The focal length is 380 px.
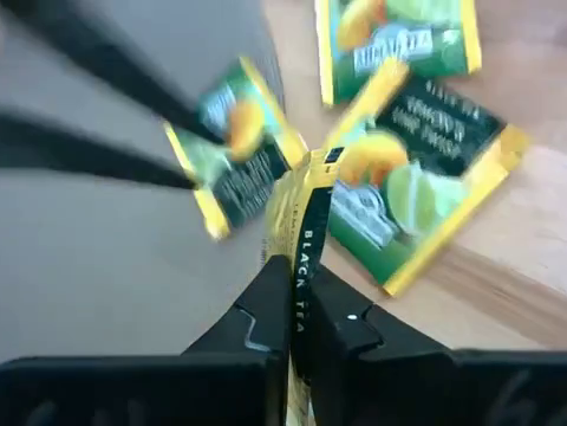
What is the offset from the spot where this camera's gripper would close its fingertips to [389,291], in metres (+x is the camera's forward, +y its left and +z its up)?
(0.039, -0.036, -0.012)

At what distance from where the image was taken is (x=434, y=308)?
0.148 meters

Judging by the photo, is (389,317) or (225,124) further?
(225,124)

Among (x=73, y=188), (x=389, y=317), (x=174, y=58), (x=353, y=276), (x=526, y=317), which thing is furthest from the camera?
(x=73, y=188)

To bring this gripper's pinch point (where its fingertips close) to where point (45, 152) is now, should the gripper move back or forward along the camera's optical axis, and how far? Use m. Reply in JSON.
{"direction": "back", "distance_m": 0.020}

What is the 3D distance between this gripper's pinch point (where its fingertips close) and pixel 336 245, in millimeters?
61

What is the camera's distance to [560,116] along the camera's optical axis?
0.137 metres

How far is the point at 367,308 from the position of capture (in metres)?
0.075

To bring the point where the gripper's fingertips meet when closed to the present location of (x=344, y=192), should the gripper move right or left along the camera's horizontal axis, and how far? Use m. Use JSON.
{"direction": "right", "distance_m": 0.021}

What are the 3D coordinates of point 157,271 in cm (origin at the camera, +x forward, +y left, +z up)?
(21.2, 7.1, -3.3)

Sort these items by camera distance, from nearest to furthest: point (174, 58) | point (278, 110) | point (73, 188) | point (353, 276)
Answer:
point (353, 276), point (278, 110), point (174, 58), point (73, 188)

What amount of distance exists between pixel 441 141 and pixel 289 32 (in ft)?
0.313

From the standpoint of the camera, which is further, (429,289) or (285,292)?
(429,289)

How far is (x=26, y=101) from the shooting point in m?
0.300

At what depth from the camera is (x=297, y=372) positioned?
9.0 centimetres

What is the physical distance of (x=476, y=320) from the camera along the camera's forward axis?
0.463ft

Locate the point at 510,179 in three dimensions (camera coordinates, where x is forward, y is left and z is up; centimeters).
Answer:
(14.2, -8.1, 1.2)

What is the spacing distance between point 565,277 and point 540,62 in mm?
76

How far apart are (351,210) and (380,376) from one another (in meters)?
0.112

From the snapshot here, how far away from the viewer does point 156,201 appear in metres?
0.219

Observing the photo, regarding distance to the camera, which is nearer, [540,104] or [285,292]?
[285,292]

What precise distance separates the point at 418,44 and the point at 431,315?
0.352ft

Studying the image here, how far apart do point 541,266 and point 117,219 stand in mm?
215

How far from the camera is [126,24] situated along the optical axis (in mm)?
252

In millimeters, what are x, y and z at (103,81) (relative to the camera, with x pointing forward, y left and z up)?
(92, 44, 32)

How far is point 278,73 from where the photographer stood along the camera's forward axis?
19.2 cm
